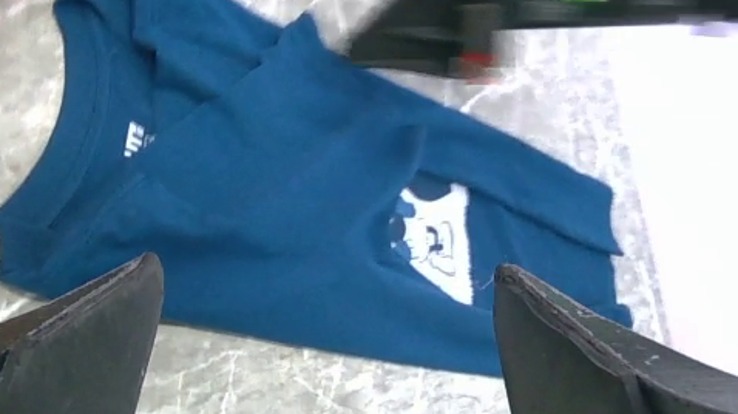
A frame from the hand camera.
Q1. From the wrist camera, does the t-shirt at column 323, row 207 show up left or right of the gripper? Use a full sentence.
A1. For alignment with the t-shirt at column 323, row 207, the direction of travel is left.

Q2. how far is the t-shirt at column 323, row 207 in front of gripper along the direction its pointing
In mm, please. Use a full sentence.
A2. The remaining forward travel before the fingers are even with the t-shirt at column 323, row 207 is 189 millimeters.

